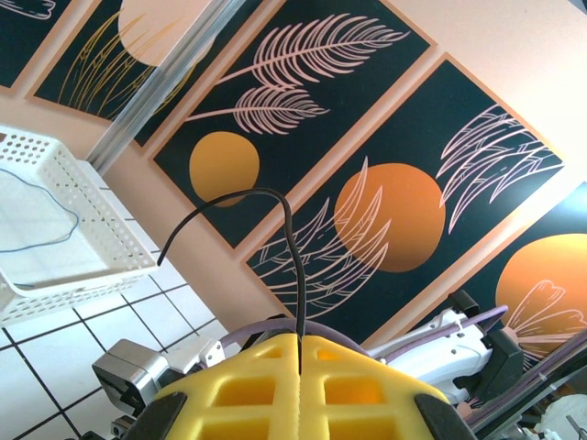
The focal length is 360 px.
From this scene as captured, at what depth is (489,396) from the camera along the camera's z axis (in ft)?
1.400

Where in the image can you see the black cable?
[292,248]

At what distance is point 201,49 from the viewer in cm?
84.7

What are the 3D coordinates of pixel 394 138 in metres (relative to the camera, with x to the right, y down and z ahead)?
(0.215, -0.173, 0.754)

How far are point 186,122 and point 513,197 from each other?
73.2cm

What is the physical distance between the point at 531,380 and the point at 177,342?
663 millimetres

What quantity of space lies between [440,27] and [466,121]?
0.647 feet

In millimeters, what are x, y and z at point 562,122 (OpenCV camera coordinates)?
(509, -187, 675)

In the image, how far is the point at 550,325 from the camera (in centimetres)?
69.8

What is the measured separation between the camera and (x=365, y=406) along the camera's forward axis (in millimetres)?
61

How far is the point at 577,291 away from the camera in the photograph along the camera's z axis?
2.244 feet

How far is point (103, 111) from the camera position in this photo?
0.828 meters

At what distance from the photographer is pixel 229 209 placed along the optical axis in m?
0.855

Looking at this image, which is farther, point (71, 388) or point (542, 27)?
point (542, 27)

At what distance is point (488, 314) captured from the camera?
406 millimetres

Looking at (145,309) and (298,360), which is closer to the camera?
(298,360)

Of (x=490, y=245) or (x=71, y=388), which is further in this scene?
(x=490, y=245)

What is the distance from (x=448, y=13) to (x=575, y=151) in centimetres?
36.2
